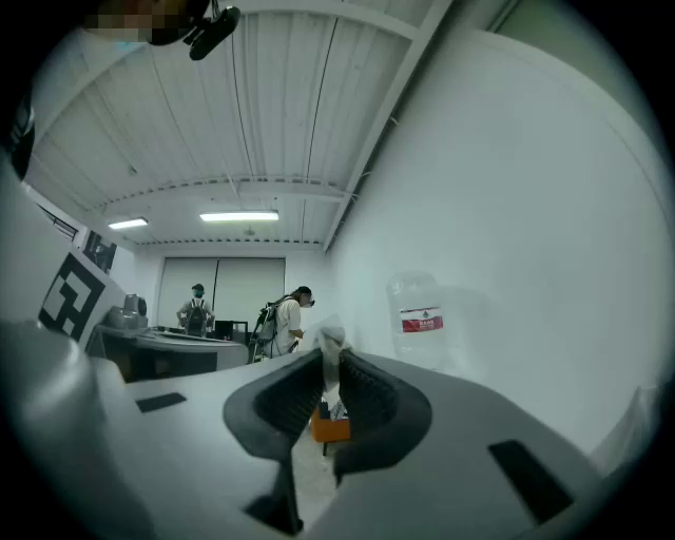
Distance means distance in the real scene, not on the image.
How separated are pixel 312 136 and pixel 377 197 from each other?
950mm

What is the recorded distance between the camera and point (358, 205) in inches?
83.90

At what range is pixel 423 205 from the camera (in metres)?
0.941

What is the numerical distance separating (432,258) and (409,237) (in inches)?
11.08

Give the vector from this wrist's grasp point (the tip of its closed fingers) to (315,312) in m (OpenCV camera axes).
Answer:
(-0.449, 0.868, 3.327)

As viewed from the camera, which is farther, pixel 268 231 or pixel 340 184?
pixel 268 231

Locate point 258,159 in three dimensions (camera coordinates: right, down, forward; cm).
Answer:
(-92.4, -132.4, 156.7)

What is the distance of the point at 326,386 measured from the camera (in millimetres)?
100

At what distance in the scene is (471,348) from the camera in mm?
564

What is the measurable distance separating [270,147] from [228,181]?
0.874m

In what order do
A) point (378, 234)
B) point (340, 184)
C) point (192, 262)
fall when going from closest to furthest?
point (378, 234), point (340, 184), point (192, 262)

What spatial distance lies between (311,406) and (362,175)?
211.9cm

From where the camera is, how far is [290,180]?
1.964 meters

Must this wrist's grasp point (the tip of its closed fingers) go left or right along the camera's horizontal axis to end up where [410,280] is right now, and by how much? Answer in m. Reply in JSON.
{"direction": "right", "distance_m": 0.351}

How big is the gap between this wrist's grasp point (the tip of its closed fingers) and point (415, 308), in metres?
0.665

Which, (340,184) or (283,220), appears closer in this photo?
(340,184)

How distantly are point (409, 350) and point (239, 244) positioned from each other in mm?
4056

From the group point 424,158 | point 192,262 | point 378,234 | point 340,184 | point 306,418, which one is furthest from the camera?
point 192,262

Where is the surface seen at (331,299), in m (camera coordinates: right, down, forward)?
(-0.110, 0.634, 3.558)

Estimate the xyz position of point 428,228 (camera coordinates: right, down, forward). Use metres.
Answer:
(0.576, -0.267, 0.901)

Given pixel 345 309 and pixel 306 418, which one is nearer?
pixel 306 418

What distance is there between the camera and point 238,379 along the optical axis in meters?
0.058

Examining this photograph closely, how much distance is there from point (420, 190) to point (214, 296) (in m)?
4.297

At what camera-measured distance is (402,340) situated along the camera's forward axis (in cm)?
68.1

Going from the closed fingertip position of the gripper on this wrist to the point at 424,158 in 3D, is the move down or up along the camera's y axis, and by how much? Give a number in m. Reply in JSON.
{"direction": "up", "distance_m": 0.822}

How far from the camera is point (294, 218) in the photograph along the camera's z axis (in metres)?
2.835

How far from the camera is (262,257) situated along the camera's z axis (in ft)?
12.123
